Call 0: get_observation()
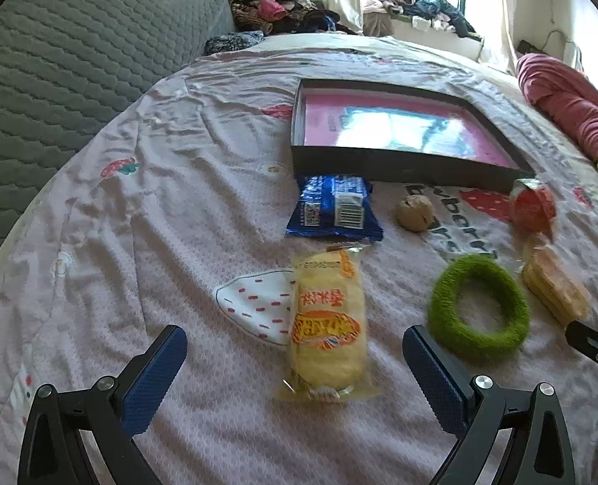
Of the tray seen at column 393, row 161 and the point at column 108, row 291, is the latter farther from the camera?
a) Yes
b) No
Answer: b)
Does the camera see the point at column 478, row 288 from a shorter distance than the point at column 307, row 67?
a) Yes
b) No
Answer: a)
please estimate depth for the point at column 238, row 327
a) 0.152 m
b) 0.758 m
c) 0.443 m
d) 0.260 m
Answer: a)
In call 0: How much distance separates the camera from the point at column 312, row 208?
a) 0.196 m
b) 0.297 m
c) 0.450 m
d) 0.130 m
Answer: a)
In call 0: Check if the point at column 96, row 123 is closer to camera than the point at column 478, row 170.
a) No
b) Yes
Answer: a)
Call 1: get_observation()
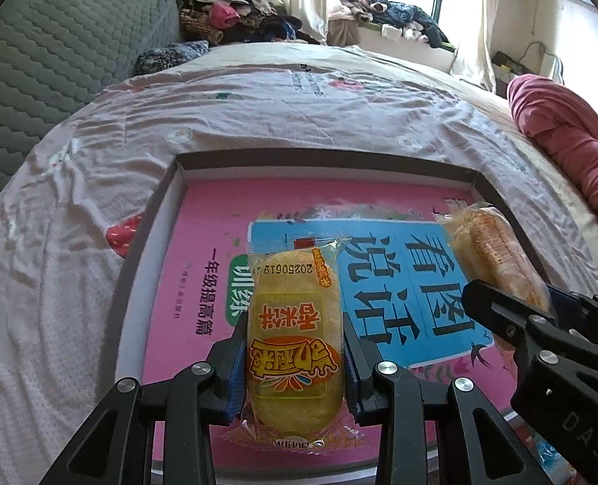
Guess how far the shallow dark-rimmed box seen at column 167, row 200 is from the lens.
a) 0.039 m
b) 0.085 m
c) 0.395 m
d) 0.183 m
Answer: d)
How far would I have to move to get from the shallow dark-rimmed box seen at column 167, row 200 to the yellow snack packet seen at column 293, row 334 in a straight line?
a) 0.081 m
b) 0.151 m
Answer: b)
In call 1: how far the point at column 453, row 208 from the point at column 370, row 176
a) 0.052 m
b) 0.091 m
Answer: b)
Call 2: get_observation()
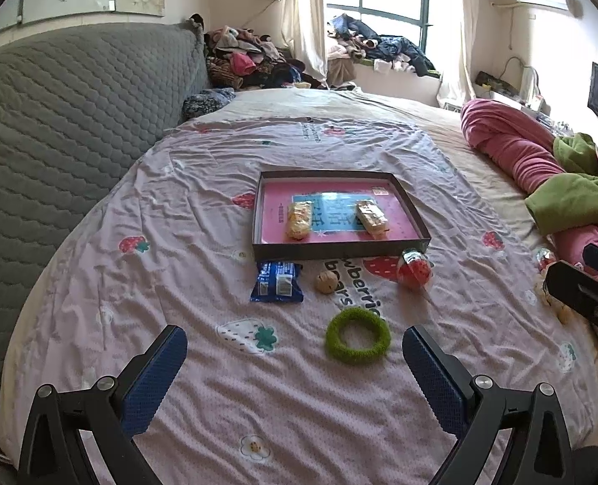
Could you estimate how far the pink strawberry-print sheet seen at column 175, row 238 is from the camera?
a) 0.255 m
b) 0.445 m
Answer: b)
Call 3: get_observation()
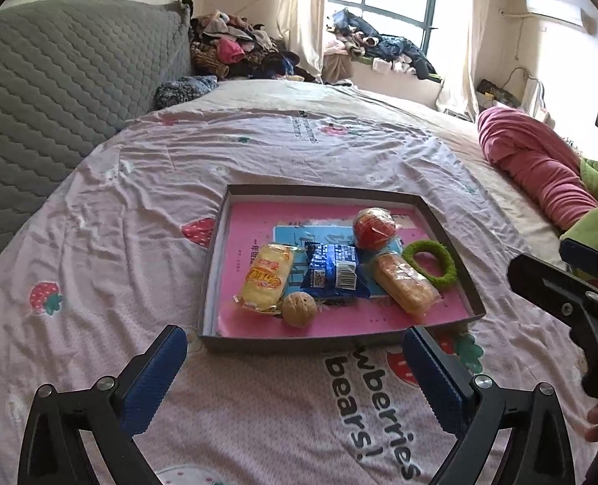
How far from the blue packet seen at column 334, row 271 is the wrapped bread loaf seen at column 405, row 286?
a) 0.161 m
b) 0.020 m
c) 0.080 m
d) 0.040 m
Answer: c)
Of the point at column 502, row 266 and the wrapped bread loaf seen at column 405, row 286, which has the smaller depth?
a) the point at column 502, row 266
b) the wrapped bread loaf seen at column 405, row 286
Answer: b)
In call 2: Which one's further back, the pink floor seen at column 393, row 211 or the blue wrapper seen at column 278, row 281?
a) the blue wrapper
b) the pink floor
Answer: b)
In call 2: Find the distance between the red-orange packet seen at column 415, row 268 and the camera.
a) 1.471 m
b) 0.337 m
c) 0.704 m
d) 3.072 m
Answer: b)
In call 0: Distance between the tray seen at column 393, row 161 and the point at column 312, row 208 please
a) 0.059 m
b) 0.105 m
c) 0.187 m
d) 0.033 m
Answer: b)
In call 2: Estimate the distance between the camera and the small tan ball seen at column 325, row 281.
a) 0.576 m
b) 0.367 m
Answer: b)
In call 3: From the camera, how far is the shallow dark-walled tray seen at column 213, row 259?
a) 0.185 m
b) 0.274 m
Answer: b)
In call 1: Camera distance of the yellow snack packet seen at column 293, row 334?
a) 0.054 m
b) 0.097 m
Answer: b)
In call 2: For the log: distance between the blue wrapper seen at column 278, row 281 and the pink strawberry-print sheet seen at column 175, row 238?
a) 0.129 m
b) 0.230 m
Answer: b)
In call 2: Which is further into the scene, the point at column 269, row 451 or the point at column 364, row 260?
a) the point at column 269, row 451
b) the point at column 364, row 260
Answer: b)
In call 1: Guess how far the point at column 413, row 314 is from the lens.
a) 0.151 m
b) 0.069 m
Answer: a)
